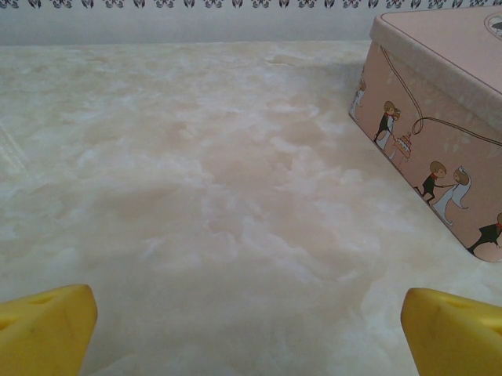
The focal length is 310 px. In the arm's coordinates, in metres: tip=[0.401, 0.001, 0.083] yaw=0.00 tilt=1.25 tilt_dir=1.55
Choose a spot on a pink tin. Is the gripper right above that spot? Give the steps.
Pink tin: pixel (427, 102)
Where the gripper would land: (238, 371)
Offset right in the image: about 0.119 m
Offset up in the image: about 0.143 m
Image right, in the arm's axes = (cos(yaw), sin(yaw)) = (cos(0.00), sin(0.00)) = (1.000, 0.000)
Image up, in the arm's axes = (-sin(yaw), cos(yaw)) = (0.000, 1.000)
Move = offset right * image right + offset up * image up = 0.119 * (1.000, 0.000) + 0.143 * (0.000, 1.000) = (0.119, 0.143) m
New position = tip + move = (0.401, 0.001) + (0.119, 0.143) = (0.520, 0.144) m
Distance to move = sqrt(0.119^2 + 0.143^2) = 0.186 m
Lined up (within 0.02 m)? 0.186 >= 0.02, so no
